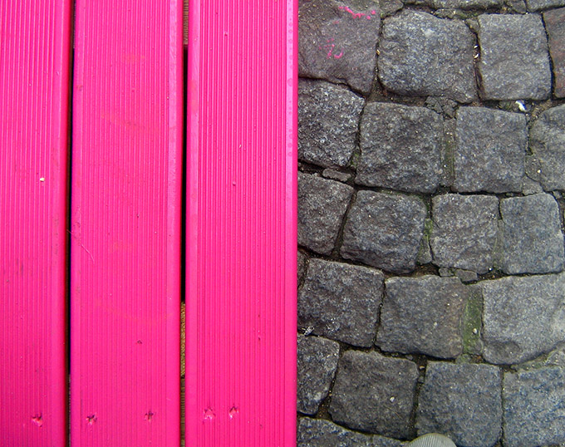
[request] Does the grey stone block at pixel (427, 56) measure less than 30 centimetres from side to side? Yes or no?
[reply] Yes.
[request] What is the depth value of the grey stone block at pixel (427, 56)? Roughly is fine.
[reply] It's about 65 centimetres away.
